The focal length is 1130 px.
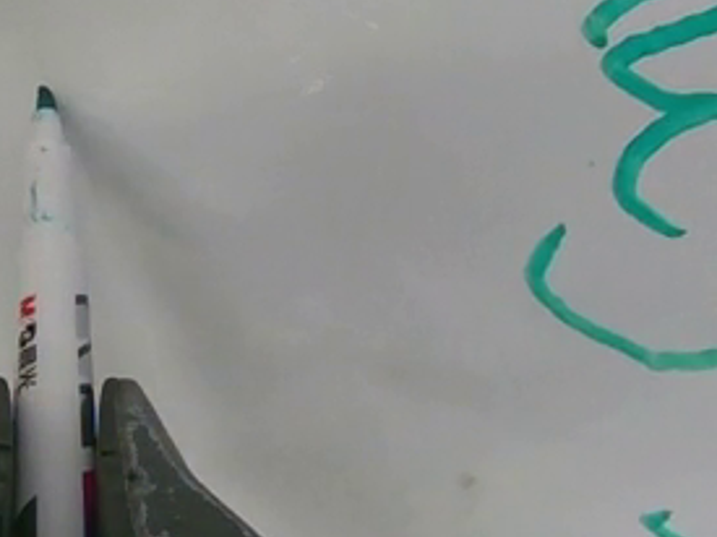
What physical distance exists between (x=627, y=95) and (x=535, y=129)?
1.2cm

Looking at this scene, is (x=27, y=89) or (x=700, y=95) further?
(x=27, y=89)

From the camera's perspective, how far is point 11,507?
94 mm

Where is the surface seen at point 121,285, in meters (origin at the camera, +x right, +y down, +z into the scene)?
(-0.041, 0.003, 0.193)

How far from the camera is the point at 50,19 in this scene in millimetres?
175

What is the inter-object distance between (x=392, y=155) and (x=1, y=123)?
0.069 metres

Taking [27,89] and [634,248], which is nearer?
[634,248]

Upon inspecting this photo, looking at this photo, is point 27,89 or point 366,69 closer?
point 366,69

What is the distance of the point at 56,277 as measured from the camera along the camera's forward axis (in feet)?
0.482

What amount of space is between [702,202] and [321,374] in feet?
0.207

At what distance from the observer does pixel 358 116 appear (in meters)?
0.166

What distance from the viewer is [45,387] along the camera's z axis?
0.128 metres

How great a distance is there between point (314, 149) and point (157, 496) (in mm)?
82

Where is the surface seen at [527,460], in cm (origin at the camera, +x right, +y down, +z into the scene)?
(2.4, 2.9, 18.1)

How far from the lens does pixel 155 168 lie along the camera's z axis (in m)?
0.180

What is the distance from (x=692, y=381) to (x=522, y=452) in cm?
2.7

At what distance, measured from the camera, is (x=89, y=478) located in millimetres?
106

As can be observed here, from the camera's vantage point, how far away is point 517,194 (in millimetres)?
163

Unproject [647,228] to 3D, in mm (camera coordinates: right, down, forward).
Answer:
(37, -5, 160)

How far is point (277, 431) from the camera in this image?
194mm

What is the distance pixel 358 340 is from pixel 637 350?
4.0 centimetres
